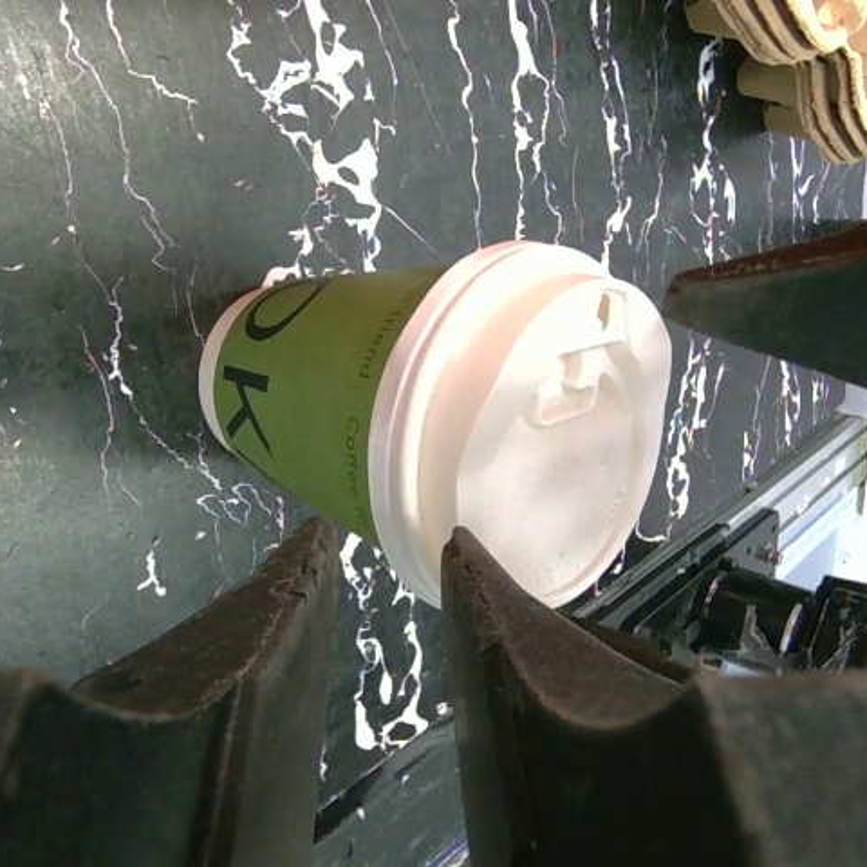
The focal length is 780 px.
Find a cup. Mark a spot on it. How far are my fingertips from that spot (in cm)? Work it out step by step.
Where the fingertips would meet: pixel (385, 534), depth ~ 14.9 cm
Cup: pixel (436, 396), depth ~ 15.5 cm
Ahead = object depth - fingertip depth = 15.5 - 14.9 = 0.6 cm
Right of the fingertips ~ 1.0 cm
Down from the fingertips ~ -2.6 cm
Straight-line distance = sqrt(ahead**2 + right**2 + down**2) = sqrt(0.6**2 + 1.0**2 + (-2.6)**2) = 2.8 cm
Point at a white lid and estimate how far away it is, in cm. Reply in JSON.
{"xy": [521, 401], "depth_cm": 15.8}
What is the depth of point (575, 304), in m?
0.159
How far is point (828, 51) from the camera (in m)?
0.347
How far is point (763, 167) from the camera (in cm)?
47.0
